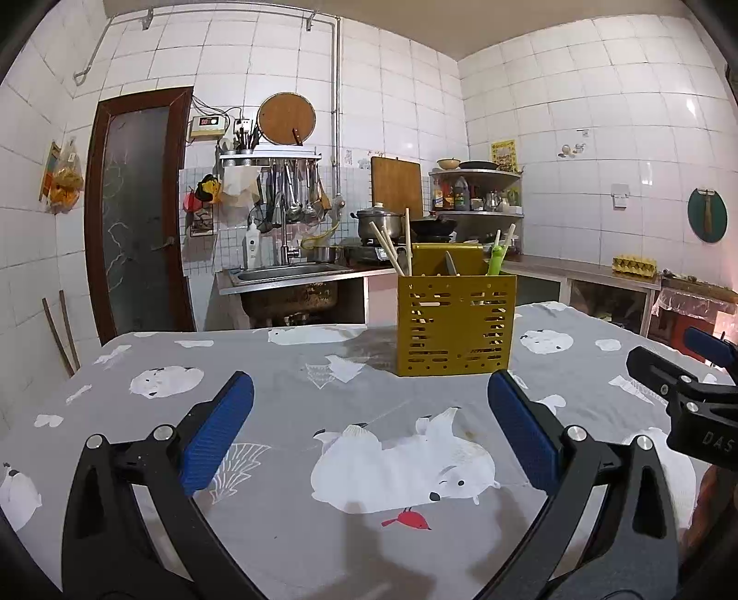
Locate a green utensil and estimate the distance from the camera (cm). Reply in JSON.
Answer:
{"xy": [495, 259], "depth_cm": 37.1}

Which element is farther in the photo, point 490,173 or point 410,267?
point 490,173

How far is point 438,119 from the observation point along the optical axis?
2044 millimetres

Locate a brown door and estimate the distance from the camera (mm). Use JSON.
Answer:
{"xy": [138, 207], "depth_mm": 1124}

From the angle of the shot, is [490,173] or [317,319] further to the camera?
[490,173]

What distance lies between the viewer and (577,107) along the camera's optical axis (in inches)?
51.02

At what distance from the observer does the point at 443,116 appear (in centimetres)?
206.4

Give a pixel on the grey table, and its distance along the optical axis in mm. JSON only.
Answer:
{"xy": [286, 401], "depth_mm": 294}

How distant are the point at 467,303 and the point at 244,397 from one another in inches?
11.30

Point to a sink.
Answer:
(290, 276)

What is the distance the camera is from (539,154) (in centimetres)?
170.3

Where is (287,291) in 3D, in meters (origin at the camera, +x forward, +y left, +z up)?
(1.141, 0.333, 0.012)

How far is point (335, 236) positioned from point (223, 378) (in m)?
1.463

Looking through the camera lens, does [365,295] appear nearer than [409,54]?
Yes

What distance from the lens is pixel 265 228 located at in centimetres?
146.7

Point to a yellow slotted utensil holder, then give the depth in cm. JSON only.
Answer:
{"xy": [456, 324], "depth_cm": 33.6}

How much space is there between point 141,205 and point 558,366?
1804 mm

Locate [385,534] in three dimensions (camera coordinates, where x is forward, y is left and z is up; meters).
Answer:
(0.134, -0.011, -0.154)

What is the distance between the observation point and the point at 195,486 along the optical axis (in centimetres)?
5.6

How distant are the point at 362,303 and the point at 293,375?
36.74 inches

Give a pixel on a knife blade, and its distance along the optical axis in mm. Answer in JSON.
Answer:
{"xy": [451, 265], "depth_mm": 373}

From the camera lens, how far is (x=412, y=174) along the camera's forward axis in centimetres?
195.4

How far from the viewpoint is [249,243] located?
4.663 feet
